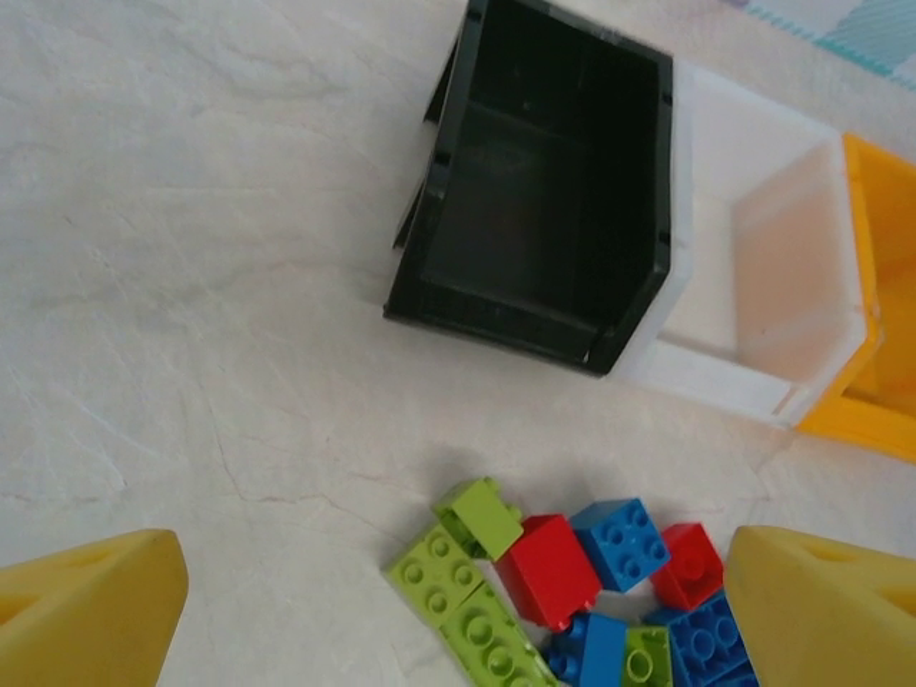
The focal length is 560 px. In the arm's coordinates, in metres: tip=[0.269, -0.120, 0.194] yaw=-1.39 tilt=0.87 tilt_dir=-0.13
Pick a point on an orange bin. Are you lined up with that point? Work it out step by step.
Orange bin: at (866, 408)
Spot straight below the gripper: (316, 559)
Gap right in the picture ≈ 0.299 m
Gap up in the picture ≈ 0.078 m
Picture right, in the arm's axes = (cos(yaw), sin(yaw)) = (cos(-1.39), sin(-1.39)) = (0.180, -0.984)
Picture up, in the arm's axes = (-sin(yaw), cos(yaw)) = (0.984, 0.180)
Move = gap right × picture right + gap up × picture up = 0.299 × (0.180, -0.984) + 0.078 × (0.984, 0.180) = (0.131, -0.280) m
Target = tip + move = (0.269, -0.120) + (0.131, -0.280) = (0.400, -0.400) m
Distance to move = √(0.131² + (-0.280)²) = 0.309 m
Lined up (within 0.02 m)? 0.309 ≥ 0.02, so no
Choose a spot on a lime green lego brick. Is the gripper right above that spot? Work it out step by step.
Lime green lego brick: at (473, 511)
Spot straight below the gripper: (316, 559)
Gap right in the picture ≈ 0.061 m
Gap up in the picture ≈ 0.019 m
Picture right, in the arm's axes = (cos(yaw), sin(yaw)) = (cos(-1.39), sin(-1.39)) = (0.180, -0.984)
Picture up, in the arm's axes = (-sin(yaw), cos(yaw)) = (0.984, 0.180)
Move = gap right × picture right + gap up × picture up = 0.061 × (0.180, -0.984) + 0.019 × (0.984, 0.180) = (0.030, -0.057) m
Target = tip + move = (0.269, -0.120) + (0.030, -0.057) = (0.299, -0.177) m
Distance to move = √(0.030² + (-0.057)²) = 0.064 m
Lined up (within 0.02 m)? 0.064 ≥ 0.02, so no
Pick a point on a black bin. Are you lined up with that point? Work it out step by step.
Black bin: at (536, 232)
Spot straight below the gripper: (316, 559)
Gap right in the picture ≈ 0.115 m
Gap up in the picture ≈ 0.183 m
Picture right, in the arm's axes = (cos(yaw), sin(yaw)) = (cos(-1.39), sin(-1.39)) = (0.180, -0.984)
Picture up, in the arm's axes = (-sin(yaw), cos(yaw)) = (0.984, 0.180)
Move = gap right × picture right + gap up × picture up = 0.115 × (0.180, -0.984) + 0.183 × (0.984, 0.180) = (0.201, -0.080) m
Target = tip + move = (0.269, -0.120) + (0.201, -0.080) = (0.470, -0.200) m
Distance to move = √(0.201² + (-0.080)²) = 0.216 m
Lined up (within 0.02 m)? 0.216 ≥ 0.02, so no
